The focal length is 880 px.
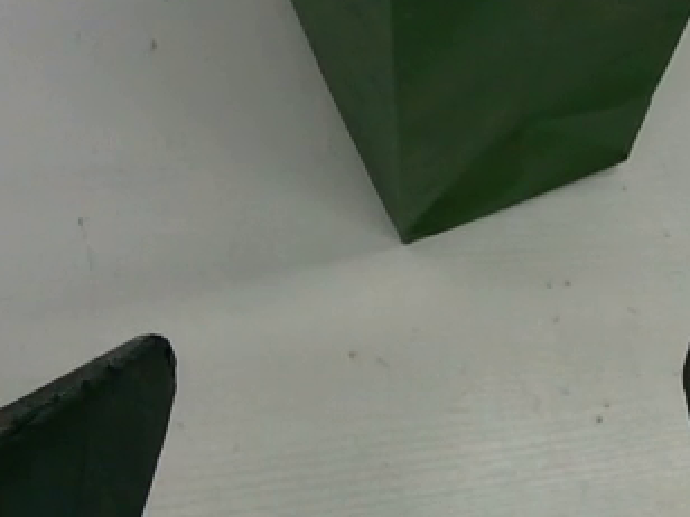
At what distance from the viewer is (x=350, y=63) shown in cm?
31.8

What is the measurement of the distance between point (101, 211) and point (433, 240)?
0.14 metres

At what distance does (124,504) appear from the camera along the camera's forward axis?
0.14 meters

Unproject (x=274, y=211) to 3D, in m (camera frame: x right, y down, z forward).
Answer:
(-0.028, -0.020, 0.376)

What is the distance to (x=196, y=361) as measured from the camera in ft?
1.16

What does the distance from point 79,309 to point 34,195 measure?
0.179 feet

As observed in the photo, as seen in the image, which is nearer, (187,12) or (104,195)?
(104,195)

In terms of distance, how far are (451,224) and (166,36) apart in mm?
158

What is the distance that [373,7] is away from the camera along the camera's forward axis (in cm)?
24.6

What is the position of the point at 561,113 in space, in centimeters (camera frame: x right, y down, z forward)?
(8.0, -5.4, 31.5)

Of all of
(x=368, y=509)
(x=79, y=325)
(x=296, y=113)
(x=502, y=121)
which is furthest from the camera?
(x=296, y=113)

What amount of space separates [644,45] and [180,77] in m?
0.21

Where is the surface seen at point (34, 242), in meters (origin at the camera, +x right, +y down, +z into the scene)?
(-0.122, -0.007, 0.372)

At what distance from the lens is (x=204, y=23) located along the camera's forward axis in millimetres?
413

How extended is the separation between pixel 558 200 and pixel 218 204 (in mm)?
146

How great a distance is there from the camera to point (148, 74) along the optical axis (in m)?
0.40

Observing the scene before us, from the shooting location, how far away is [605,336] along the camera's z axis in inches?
13.90

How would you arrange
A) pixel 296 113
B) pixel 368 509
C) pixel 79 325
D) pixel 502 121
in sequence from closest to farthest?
pixel 502 121 < pixel 368 509 < pixel 79 325 < pixel 296 113

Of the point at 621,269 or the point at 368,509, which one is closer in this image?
the point at 368,509

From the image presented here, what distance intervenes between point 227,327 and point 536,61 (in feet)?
0.53

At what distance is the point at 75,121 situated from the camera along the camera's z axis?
393mm

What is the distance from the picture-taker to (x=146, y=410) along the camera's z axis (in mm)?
143

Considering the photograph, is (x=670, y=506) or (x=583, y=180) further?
(x=583, y=180)
